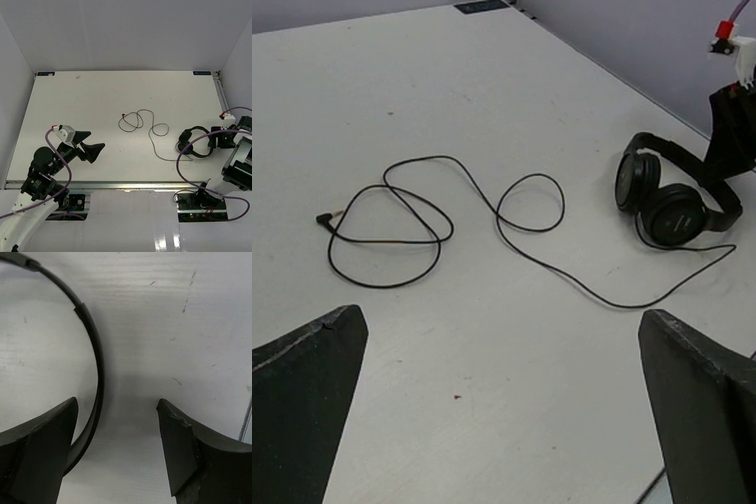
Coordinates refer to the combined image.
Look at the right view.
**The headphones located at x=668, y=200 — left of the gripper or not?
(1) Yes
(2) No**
2

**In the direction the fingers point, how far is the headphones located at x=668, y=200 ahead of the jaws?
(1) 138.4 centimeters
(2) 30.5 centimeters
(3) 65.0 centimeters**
2

